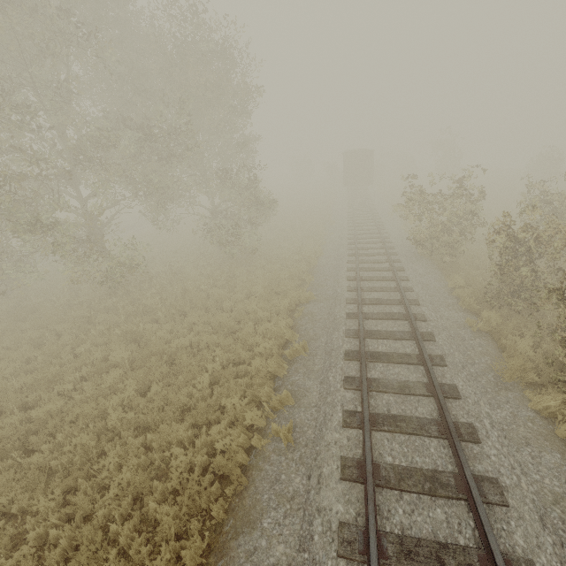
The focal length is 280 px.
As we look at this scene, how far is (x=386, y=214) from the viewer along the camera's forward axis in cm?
2386

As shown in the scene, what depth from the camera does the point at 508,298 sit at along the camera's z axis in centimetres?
962

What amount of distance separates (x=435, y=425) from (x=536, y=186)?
41.6ft

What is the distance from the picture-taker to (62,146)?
13578 mm

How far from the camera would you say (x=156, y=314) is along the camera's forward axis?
38.2ft

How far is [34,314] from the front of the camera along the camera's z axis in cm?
1274

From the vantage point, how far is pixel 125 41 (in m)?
13.0

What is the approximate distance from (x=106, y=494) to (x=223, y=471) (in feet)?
6.94

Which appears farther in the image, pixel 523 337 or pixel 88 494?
pixel 523 337

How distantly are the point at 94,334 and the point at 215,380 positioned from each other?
17.8ft

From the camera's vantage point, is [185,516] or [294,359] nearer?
[185,516]

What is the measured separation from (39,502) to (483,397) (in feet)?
29.9

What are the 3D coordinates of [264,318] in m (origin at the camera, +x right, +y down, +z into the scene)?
(-0.70, 1.38, 10.91)

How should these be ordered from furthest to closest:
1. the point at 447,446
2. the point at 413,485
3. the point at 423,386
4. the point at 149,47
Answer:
1. the point at 149,47
2. the point at 423,386
3. the point at 447,446
4. the point at 413,485

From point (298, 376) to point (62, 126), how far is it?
14.2 metres

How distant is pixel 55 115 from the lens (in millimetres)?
10703

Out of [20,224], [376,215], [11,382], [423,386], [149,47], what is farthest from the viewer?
[376,215]

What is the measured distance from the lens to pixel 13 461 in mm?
6238

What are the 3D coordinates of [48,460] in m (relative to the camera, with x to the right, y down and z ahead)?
(-5.32, 4.02, 6.41)

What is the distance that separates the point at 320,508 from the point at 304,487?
0.48m

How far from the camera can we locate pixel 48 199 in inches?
427

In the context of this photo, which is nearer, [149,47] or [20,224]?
[20,224]

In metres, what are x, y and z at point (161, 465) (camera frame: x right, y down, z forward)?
(-2.64, 3.97, 6.15)
